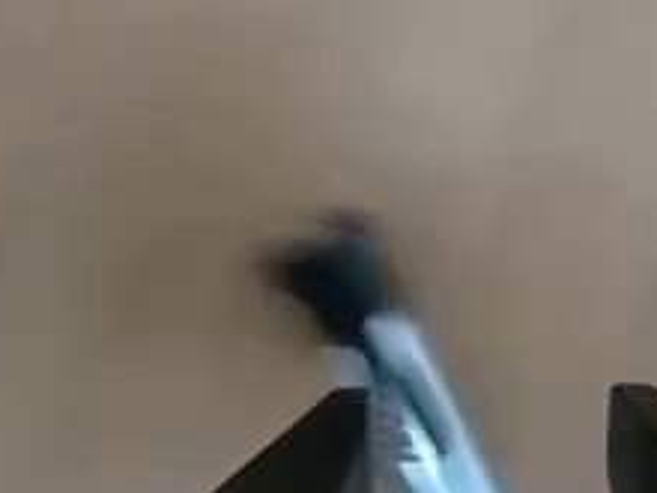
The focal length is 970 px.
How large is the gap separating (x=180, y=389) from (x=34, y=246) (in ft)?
0.083

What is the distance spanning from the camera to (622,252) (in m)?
0.129

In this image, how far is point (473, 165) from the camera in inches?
4.90

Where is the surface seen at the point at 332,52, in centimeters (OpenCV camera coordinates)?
(0.1, -2.4, 12.0)

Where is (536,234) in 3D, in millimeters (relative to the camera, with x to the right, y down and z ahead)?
(28, -2, 127)

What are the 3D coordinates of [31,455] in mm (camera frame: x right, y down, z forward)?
(-37, 26, 123)

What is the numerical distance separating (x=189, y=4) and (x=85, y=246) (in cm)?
3.2

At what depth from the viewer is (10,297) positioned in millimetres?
119

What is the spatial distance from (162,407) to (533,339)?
0.050m

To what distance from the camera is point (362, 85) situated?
12.1cm

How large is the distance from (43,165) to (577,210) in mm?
68

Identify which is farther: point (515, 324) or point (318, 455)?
point (515, 324)

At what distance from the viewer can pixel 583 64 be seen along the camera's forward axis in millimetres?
124

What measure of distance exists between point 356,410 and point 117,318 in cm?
3.7

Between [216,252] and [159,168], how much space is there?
0.012 m

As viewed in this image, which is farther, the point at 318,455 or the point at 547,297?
the point at 547,297

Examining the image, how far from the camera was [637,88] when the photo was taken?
0.126m

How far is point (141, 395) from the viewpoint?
0.123 m

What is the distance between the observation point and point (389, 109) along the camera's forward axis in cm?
12.2

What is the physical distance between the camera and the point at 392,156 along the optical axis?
123 millimetres
